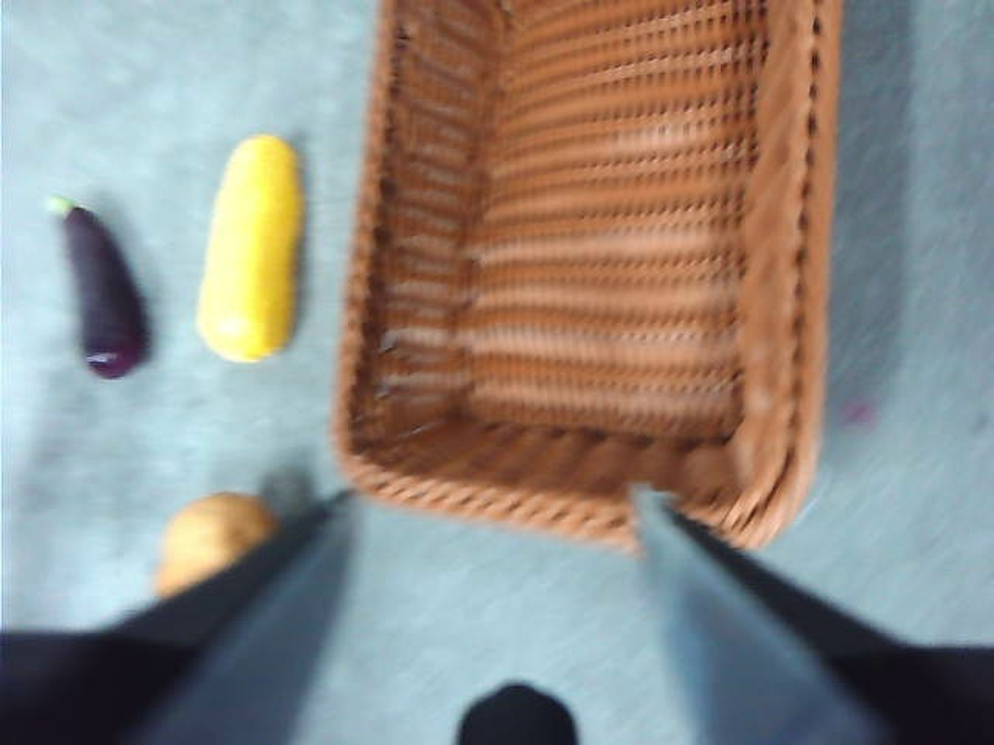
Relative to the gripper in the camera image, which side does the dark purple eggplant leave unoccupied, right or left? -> right
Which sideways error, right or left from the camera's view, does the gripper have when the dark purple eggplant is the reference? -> right
